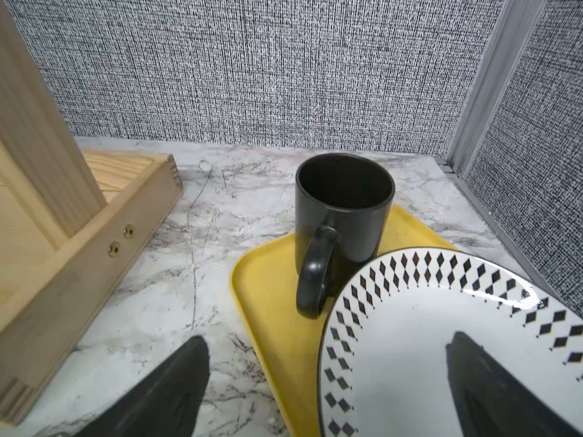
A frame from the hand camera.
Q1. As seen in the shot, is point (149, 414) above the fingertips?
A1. No.

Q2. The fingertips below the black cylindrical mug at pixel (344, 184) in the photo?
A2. Yes.

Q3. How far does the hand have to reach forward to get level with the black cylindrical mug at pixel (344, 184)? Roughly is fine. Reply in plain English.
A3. Counting only the direction the gripper points, the black cylindrical mug at pixel (344, 184) is ahead of the jaw tips by 16 centimetres.

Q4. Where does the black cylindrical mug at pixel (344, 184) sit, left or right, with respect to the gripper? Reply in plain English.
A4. To center on the black cylindrical mug at pixel (344, 184), the arm must translate right.

